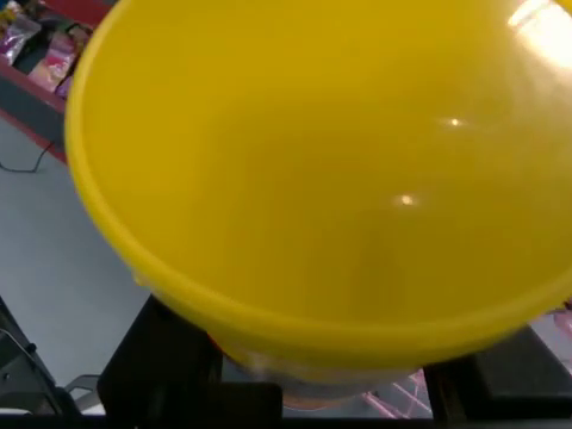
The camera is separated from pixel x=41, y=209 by 1.43m.
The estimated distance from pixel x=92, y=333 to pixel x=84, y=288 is 0.16m.
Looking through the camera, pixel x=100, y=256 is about 1.34m away.
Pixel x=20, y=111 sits 1.53m from the camera.
